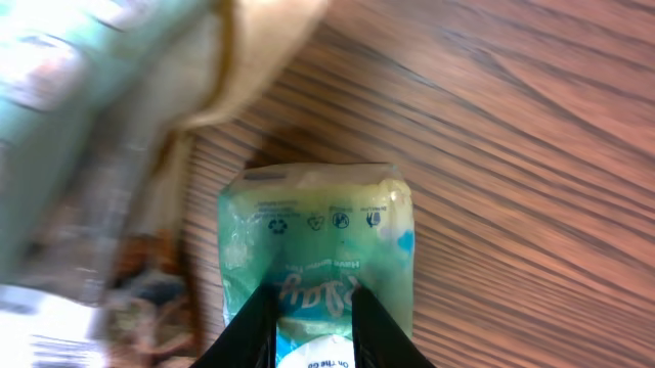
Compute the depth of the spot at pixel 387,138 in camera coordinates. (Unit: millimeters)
Looks like 104mm.
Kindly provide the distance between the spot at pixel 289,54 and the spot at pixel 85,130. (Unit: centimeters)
That's roughly 5.7cm.
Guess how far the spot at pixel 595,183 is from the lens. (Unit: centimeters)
That's 10.5cm.
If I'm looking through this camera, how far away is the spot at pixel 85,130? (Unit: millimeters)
I'd say 73mm.
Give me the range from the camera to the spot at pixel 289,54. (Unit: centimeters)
Approximately 9.9cm.
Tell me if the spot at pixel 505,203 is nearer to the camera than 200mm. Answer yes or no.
yes
